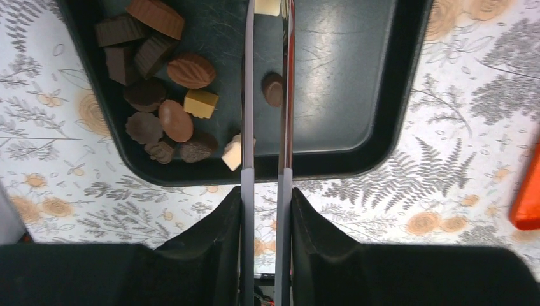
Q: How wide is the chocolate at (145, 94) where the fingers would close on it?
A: 2.9 centimeters
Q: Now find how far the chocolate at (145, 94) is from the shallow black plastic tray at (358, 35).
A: 16.9 centimeters
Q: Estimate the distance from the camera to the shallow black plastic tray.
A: 20.8 centimeters
